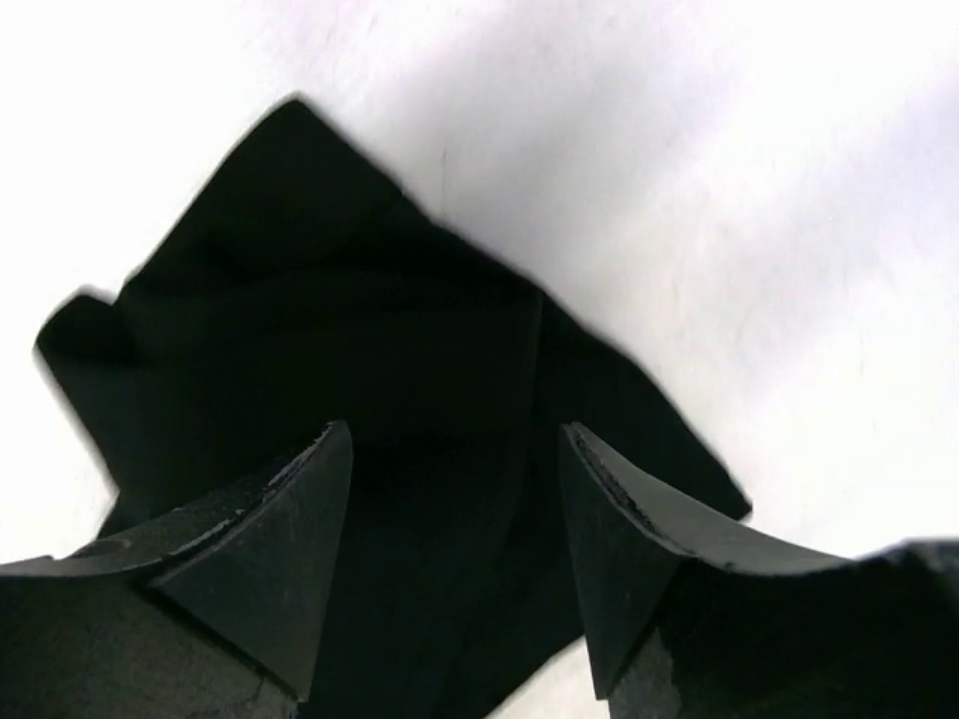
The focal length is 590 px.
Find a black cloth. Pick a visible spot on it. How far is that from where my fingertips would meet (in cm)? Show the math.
Where the fingertips would meet: at (456, 434), depth: about 14.9 cm
Black cloth: at (304, 300), depth: about 16.1 cm
Ahead = object depth - fingertip depth = 16.1 - 14.9 = 1.2 cm
Right of the fingertips: about -4.2 cm
Down from the fingertips: about -3.5 cm
Distance = sqrt(ahead^2 + right^2 + down^2) = sqrt(1.2^2 + (-4.2)^2 + (-3.5)^2) = 5.6 cm
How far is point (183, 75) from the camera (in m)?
0.164
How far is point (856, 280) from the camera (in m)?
0.207
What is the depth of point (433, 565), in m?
0.197
